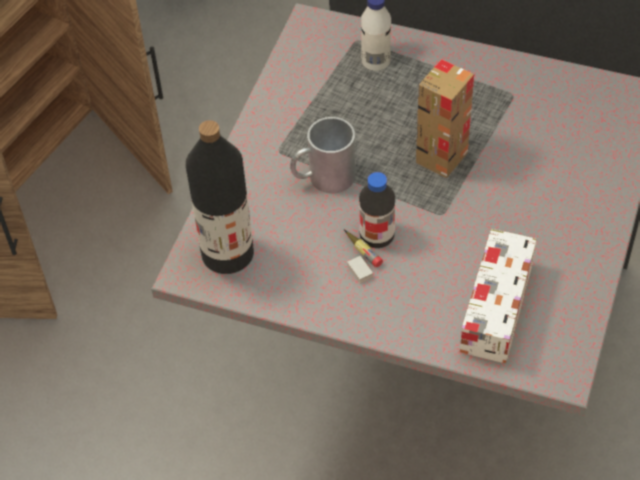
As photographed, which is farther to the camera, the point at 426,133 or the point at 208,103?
the point at 208,103

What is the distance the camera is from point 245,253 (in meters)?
2.161

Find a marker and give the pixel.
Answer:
(365, 250)

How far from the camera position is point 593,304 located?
212.2cm

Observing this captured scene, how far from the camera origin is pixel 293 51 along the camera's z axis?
2.483 meters

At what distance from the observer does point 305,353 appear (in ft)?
10.138

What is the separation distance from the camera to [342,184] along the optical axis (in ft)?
7.418

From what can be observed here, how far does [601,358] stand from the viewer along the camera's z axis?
3.056 m

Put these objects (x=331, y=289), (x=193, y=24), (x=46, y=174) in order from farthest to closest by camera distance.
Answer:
(x=193, y=24) → (x=46, y=174) → (x=331, y=289)

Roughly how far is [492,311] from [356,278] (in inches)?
9.69

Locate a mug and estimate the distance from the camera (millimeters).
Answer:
(329, 164), 2213 millimeters

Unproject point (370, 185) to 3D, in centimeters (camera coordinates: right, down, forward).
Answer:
(8.0, -8.6, 210.1)

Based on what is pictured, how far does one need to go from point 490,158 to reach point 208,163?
56.9cm

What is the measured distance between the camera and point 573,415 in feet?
9.742

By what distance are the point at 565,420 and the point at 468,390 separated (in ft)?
0.740

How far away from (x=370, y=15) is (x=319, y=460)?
1.055 meters

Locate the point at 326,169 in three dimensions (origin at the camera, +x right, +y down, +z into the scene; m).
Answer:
(0.011, -0.118, 2.225)

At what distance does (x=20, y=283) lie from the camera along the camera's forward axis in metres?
3.053

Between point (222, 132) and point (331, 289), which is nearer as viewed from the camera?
point (331, 289)
